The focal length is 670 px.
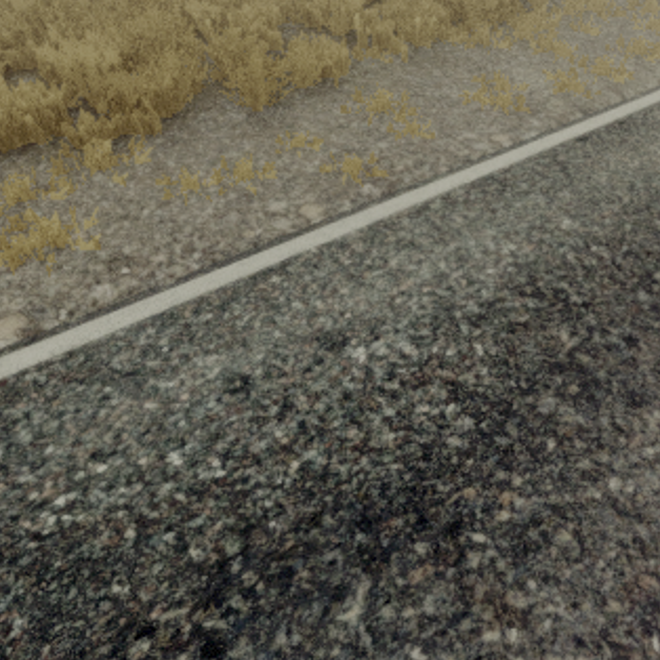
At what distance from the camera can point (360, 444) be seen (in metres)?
3.42

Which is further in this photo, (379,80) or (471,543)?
(379,80)

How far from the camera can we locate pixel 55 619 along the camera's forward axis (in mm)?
2974

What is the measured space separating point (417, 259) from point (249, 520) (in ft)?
6.38

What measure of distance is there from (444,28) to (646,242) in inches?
160

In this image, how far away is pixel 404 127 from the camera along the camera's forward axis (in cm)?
590

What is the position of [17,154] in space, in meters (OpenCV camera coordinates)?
(-2.34, -1.39, 5.52)

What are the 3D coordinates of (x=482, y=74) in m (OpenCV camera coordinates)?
(1.56, -2.63, 6.48)

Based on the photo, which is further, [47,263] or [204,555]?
[47,263]

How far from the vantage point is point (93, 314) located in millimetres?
4245

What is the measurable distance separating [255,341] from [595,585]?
210cm

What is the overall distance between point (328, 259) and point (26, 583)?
2.25 meters

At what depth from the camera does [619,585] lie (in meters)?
2.87

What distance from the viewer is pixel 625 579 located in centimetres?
289

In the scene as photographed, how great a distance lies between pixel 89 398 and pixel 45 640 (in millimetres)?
1127

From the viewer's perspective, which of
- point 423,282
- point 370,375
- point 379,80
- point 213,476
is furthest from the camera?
point 379,80

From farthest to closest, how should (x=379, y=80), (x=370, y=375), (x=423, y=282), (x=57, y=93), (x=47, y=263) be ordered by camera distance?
(x=379, y=80), (x=57, y=93), (x=47, y=263), (x=423, y=282), (x=370, y=375)

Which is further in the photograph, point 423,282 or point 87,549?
point 423,282

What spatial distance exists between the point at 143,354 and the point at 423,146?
3.03 metres

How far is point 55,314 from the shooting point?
434 cm

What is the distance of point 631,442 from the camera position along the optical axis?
3.32 meters

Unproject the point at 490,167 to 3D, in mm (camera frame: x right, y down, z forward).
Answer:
(1302, -1316, 5185)

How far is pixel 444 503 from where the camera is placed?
3171mm
